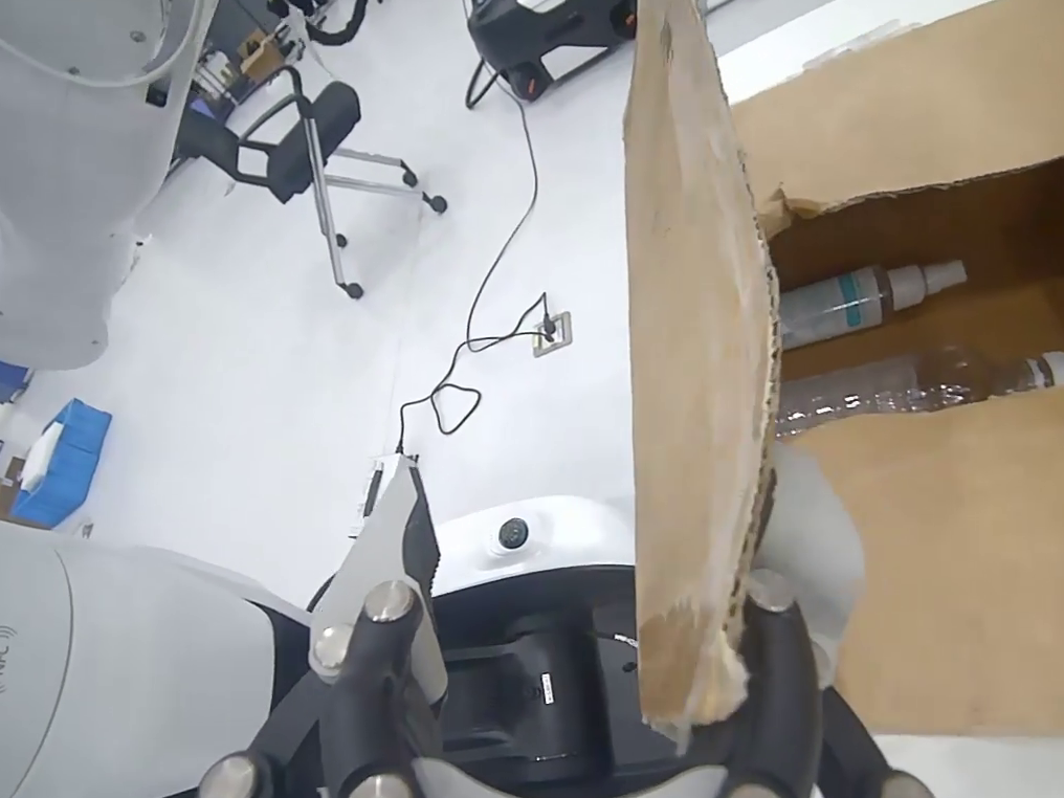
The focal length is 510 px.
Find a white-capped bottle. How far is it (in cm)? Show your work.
Pixel: (857, 300)
Edge pixels: (862, 268), (878, 323)
Apparent size = √((878 - 862)² + (323 - 268)²) = 57 px
Actual size ≈ 3.6 cm
Depth = focal length × actual size / apparent size = 510 × 3.6 / 57 = 32.2 cm
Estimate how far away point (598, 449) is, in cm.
118.4
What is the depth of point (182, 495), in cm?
200.8
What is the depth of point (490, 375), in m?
1.458
